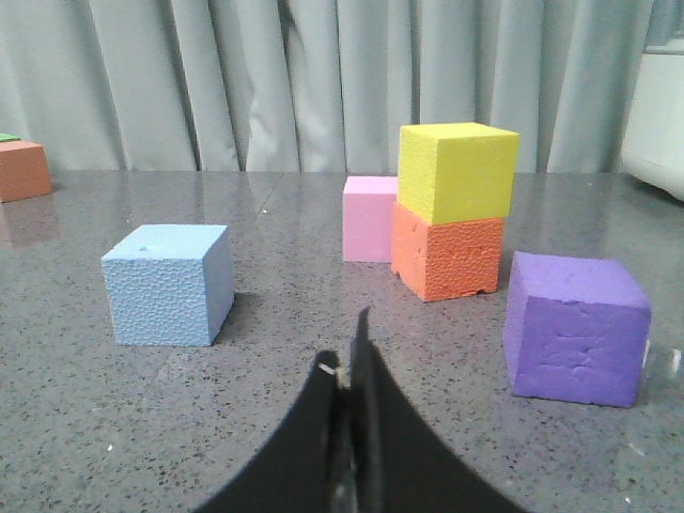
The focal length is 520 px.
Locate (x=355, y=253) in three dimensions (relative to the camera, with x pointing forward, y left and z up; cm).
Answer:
(45.2, -1.4, -0.8)

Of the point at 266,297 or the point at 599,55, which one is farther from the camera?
the point at 599,55

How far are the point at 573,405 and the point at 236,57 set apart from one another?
63.8cm

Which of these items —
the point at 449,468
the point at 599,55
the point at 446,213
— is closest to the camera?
the point at 449,468

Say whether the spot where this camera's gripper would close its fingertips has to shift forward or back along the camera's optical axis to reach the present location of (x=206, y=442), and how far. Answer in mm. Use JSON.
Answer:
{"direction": "forward", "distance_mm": 133}

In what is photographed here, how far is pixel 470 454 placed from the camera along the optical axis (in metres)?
0.24

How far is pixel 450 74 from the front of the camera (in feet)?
2.34

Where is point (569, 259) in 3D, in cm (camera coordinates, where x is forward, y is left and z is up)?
(30.4, -13.2, -0.9)

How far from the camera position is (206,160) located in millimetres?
777

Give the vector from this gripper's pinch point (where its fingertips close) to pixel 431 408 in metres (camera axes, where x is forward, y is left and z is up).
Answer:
(0.154, -0.044, -0.052)

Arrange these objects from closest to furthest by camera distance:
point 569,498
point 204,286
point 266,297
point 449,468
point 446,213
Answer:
1. point 449,468
2. point 569,498
3. point 204,286
4. point 446,213
5. point 266,297

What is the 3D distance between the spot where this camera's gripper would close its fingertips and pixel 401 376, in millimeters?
188

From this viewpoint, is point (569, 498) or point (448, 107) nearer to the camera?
point (569, 498)

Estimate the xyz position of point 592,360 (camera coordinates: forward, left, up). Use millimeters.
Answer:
(265, -127, -58)

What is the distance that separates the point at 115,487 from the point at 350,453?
173 millimetres

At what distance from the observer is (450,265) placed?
0.38m

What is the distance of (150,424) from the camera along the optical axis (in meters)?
0.26

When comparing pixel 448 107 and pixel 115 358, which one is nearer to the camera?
pixel 115 358

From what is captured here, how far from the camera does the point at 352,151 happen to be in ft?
2.51

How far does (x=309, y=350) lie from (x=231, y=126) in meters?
0.52

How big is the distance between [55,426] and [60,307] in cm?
13.9

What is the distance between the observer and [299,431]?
8.1cm

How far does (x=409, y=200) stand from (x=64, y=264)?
297 millimetres

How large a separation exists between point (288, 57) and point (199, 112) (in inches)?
5.81

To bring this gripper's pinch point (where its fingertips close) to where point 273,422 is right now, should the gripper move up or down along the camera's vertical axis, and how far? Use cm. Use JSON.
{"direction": "down", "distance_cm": 5.7}

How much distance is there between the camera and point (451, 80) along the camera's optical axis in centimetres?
71.6

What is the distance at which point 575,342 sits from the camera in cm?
26.3
